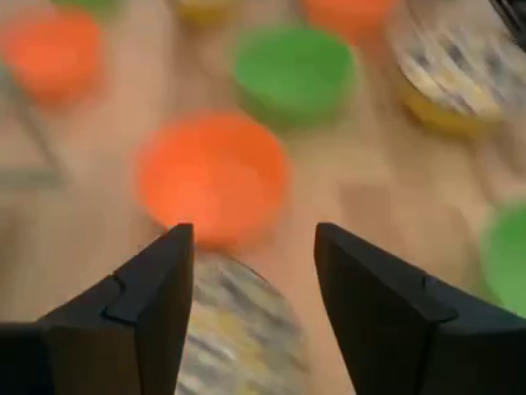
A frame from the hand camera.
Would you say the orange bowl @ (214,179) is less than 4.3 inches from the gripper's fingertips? Nope
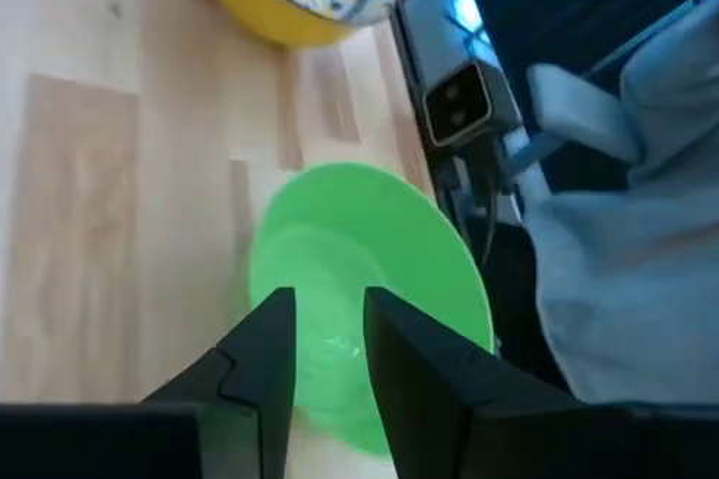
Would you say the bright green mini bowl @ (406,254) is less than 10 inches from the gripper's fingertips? Yep
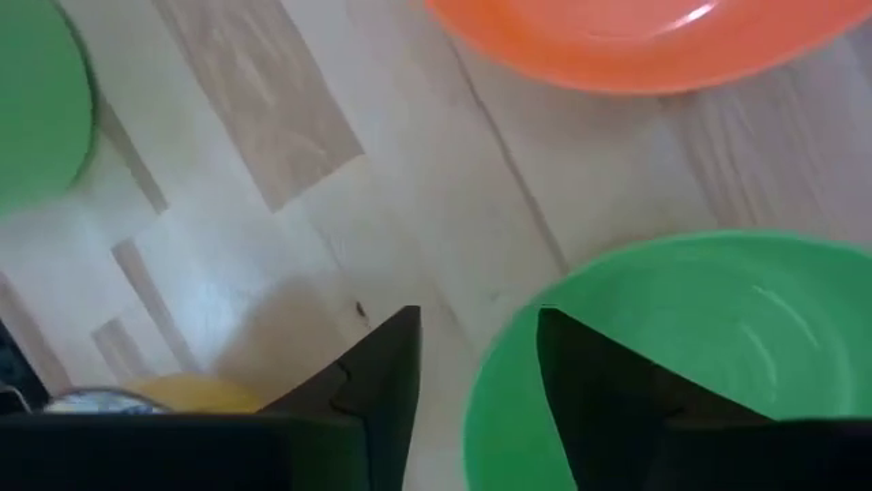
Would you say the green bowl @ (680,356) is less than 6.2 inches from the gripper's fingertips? Yep
